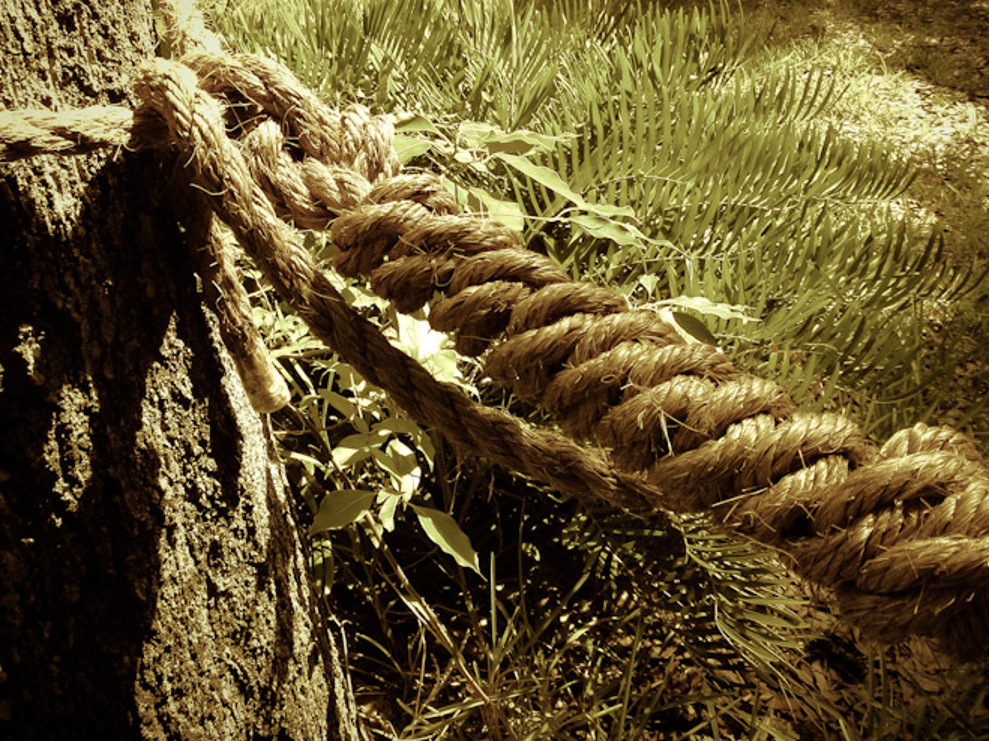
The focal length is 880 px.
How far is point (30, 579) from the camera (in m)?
0.54
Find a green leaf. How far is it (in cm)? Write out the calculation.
Location: (709, 308)
Edge pixels: (662, 300), (755, 318)
Size in the image = √((755 − 662)² + (318 − 300)²) = 95 px
Real size ≈ 8.1 cm
Depth = focal length × real size ÷ size in the image = 880 × 8.1 ÷ 95 = 75.0 cm
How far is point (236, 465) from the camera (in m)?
0.63
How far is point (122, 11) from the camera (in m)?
0.56
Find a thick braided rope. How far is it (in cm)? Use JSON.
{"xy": [623, 386], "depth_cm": 47.4}
